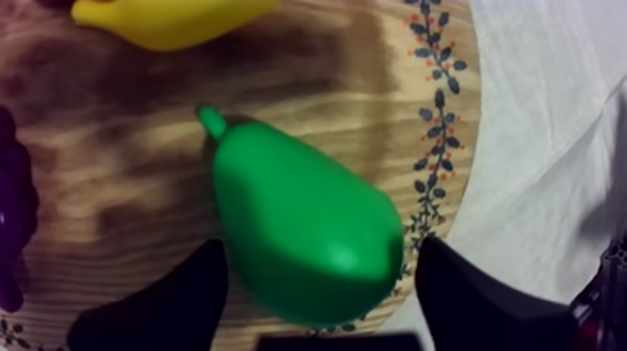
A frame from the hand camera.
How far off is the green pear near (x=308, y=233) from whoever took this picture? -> approx. 11.1 centimetres
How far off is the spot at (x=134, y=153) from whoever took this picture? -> approx. 14.5 centimetres
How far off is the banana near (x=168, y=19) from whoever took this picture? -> approx. 10.8 centimetres
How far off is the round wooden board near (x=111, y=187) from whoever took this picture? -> approx. 14.5 centimetres
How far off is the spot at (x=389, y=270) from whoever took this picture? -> approx. 11.7 centimetres
